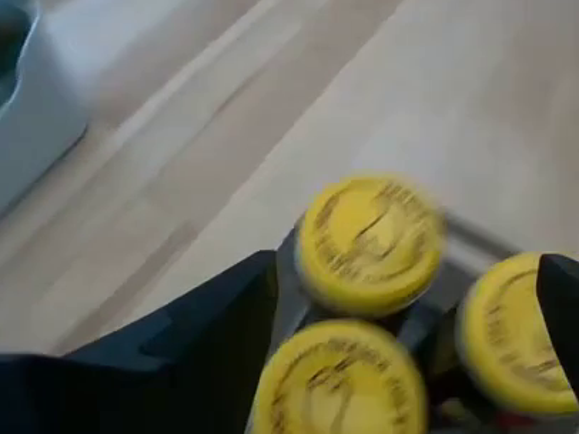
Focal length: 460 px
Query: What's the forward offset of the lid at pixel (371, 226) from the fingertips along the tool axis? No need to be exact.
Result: Roughly 0.05 m.
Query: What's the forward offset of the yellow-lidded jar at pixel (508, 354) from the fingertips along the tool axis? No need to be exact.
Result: Roughly 0.02 m.
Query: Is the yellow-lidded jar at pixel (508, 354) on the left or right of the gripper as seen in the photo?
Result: The answer is right.
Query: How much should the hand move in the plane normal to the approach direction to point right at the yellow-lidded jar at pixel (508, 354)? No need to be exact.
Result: You'd move 0.04 m right and 0.04 m down.
